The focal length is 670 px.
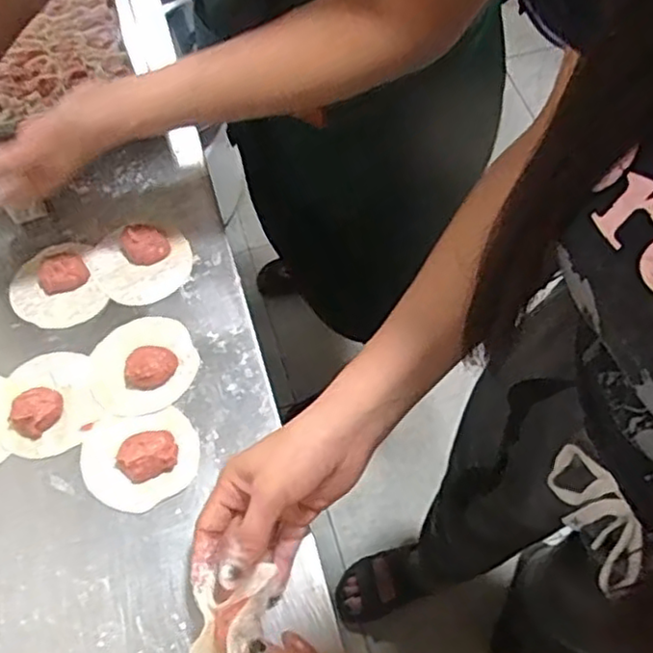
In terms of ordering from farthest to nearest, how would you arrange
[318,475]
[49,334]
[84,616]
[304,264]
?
[304,264] → [49,334] → [84,616] → [318,475]

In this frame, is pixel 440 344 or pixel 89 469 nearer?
pixel 440 344

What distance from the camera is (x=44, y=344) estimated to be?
53.6 cm

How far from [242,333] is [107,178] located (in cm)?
20.9

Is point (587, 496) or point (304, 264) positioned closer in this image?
point (587, 496)

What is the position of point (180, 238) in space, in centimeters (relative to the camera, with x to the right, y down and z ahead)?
(-12.7, -7.7, 58.8)

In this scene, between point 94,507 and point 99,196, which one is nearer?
point 94,507

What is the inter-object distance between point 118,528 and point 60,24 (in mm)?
495

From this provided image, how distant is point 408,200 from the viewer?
0.805 metres

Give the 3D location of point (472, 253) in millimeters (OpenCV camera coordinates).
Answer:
(88, -44, 407)

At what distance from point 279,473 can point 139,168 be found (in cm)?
35.7

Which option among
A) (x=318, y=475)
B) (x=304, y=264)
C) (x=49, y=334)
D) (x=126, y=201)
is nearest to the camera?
(x=318, y=475)

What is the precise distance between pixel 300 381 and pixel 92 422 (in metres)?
0.873

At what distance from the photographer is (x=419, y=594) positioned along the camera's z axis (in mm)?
1138

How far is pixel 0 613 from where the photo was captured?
44.3cm

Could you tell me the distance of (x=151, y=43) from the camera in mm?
1032

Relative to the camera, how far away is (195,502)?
480 mm

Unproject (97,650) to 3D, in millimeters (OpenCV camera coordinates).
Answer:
(-147, 208, 434)

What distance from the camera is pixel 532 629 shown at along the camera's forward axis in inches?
44.76

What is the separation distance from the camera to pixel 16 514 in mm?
476

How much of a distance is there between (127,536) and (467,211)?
31.6cm

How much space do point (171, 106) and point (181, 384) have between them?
205 millimetres

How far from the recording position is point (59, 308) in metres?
0.553
